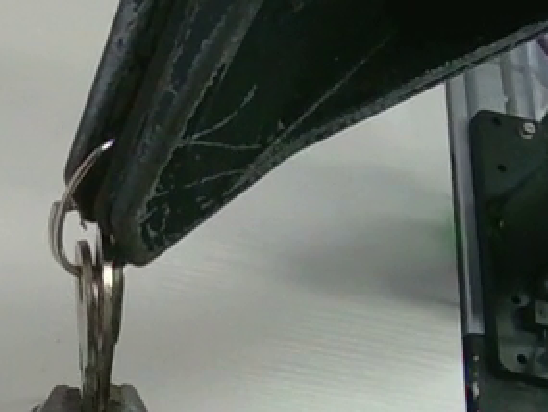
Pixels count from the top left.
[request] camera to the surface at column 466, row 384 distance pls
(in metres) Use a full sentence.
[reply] The estimated depth of the surface at column 466, row 384 from the camera is 0.507 metres.
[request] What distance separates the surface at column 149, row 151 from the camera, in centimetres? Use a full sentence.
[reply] The depth of the surface at column 149, row 151 is 10.4 centimetres.
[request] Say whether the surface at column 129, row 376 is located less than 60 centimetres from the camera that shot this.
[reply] yes
